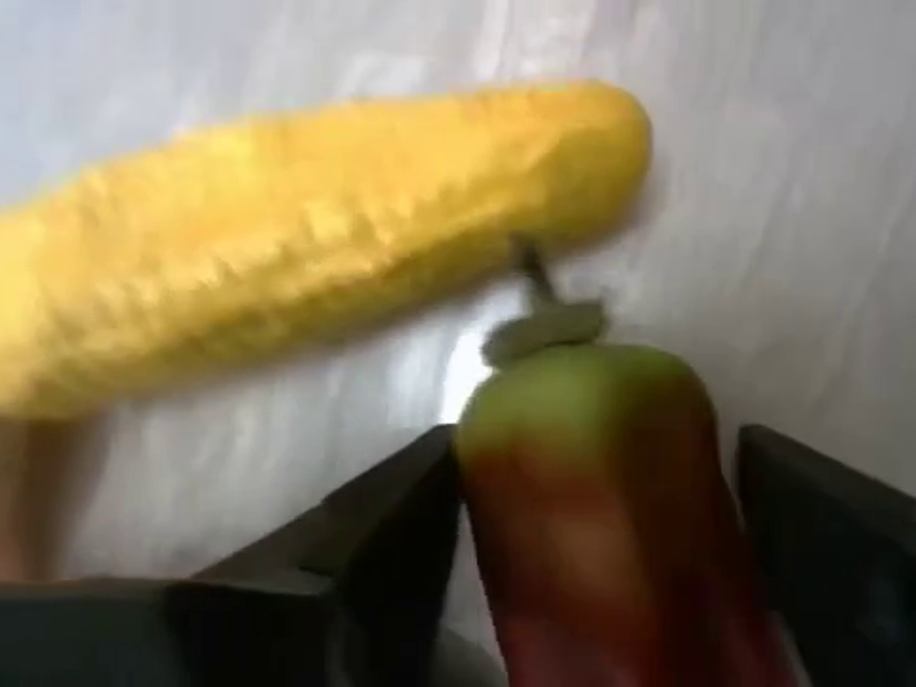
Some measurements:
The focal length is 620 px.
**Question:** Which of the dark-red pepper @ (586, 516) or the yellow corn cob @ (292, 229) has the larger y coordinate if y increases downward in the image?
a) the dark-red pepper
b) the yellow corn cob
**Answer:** a

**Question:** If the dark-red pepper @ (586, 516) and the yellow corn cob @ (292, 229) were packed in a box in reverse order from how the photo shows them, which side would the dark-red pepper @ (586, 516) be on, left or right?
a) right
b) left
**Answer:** b

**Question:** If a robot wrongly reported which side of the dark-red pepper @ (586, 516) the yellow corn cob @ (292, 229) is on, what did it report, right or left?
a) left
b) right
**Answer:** b

